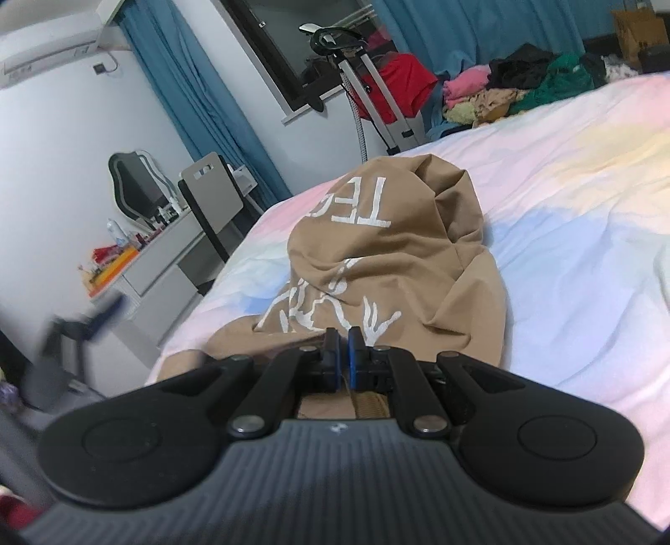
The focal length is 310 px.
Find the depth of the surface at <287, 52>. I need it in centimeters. approximately 157.9 cm
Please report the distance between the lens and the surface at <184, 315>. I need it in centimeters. approximately 124.7 cm
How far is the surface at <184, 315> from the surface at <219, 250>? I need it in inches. approximately 13.9 in
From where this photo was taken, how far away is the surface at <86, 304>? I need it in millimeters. approximately 1148 mm
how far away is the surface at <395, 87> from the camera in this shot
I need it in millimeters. approximately 1144 mm
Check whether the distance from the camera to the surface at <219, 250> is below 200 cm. yes
